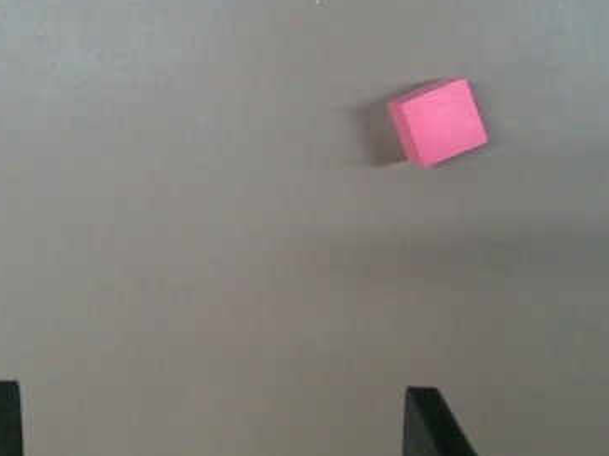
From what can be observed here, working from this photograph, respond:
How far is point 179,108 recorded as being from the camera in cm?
60.1

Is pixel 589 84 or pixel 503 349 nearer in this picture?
pixel 589 84

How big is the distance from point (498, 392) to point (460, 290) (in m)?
0.115

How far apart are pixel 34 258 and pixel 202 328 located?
0.587ft

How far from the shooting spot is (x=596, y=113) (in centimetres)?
62.6

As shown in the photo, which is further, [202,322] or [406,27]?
[202,322]

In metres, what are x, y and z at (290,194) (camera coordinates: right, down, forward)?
(-0.014, -0.033, 0.625)

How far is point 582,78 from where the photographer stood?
618mm

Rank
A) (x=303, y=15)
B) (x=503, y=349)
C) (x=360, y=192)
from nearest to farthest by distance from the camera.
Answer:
1. (x=303, y=15)
2. (x=360, y=192)
3. (x=503, y=349)

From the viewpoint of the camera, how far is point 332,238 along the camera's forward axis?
2.090ft

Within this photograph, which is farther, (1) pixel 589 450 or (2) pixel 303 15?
(1) pixel 589 450

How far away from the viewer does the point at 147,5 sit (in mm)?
578

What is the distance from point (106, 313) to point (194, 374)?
106mm

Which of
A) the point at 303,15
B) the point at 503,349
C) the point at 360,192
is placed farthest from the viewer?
the point at 503,349

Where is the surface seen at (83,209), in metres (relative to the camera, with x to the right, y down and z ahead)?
(-0.214, -0.018, 0.616)

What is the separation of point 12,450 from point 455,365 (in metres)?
0.575

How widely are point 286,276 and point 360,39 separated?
0.775 ft

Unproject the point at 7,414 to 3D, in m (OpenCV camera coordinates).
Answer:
(-0.067, 0.042, 0.146)

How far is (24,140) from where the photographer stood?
1.961 ft

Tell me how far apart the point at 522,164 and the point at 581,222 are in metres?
0.083

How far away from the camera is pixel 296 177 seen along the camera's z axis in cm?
62.2

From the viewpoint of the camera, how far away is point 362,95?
60.9cm

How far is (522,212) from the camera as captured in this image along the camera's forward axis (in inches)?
25.30
